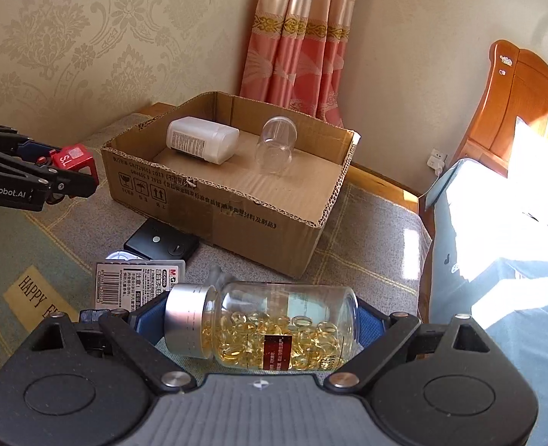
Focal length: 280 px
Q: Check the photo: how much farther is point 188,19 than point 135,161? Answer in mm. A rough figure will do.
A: 253 millimetres
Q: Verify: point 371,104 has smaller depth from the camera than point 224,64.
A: no
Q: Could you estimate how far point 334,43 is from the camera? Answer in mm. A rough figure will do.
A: 905 millimetres
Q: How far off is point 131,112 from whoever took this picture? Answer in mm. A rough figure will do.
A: 505 millimetres
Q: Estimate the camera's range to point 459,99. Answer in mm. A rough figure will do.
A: 1058 millimetres
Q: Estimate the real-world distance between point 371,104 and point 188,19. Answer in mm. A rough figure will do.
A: 1017 millimetres
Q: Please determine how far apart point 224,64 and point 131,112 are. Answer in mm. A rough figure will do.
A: 383 millimetres
